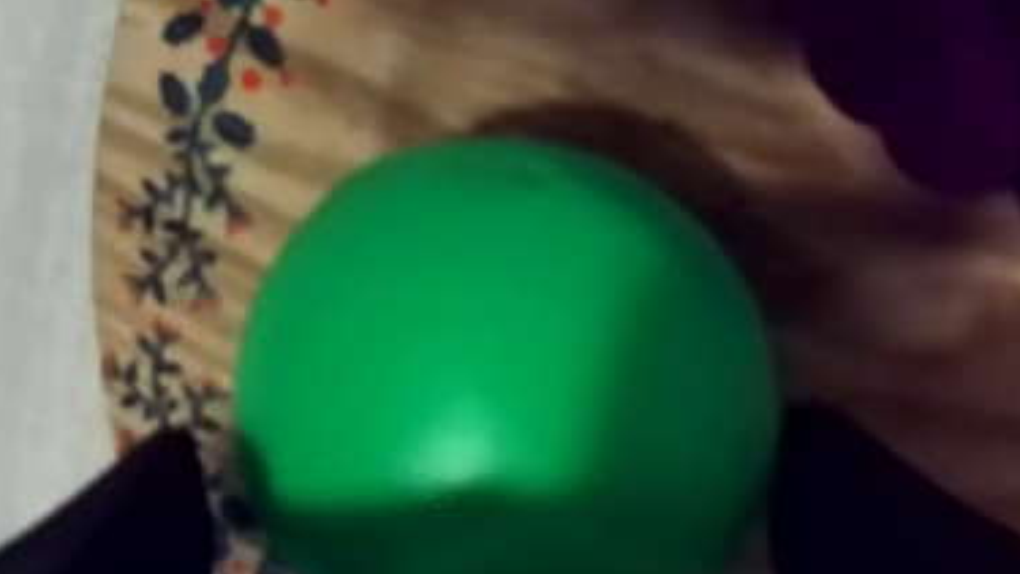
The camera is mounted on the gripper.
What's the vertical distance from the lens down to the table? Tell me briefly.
The camera is at 0.146 m.
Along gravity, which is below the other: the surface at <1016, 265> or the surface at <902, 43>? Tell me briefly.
The surface at <1016, 265> is lower.
